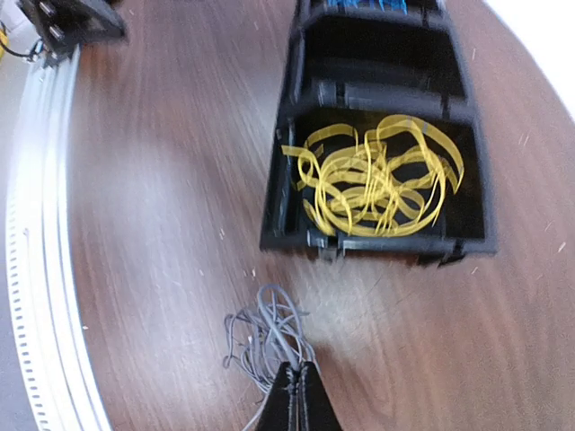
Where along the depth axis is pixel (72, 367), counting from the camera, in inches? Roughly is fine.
Depth: 10 inches.
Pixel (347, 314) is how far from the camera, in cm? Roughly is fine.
About 26 centimetres.
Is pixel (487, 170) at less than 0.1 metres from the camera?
No
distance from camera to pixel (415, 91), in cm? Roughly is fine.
The camera is 32 centimetres from pixel (415, 91).
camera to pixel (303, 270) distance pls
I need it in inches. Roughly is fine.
11 inches.
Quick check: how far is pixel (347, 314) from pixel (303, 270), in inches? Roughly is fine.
About 2 inches.
